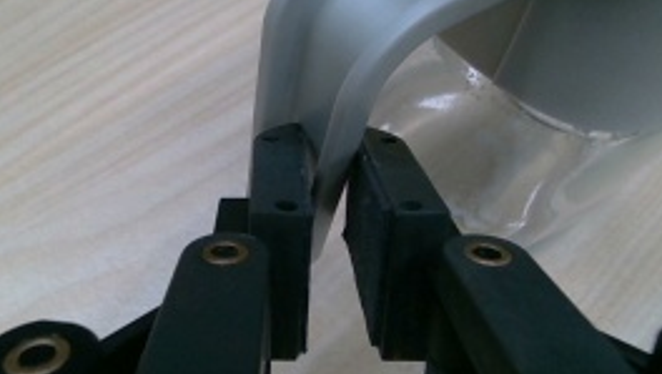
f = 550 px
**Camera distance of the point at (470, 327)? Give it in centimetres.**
roughly 6.9 centimetres

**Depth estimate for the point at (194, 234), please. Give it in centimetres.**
roughly 15.1 centimetres

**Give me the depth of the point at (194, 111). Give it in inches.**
roughly 6.8 inches

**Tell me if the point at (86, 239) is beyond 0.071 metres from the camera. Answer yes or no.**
yes

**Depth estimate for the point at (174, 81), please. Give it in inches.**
roughly 7.0 inches

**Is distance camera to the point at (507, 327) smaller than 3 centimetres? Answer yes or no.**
no

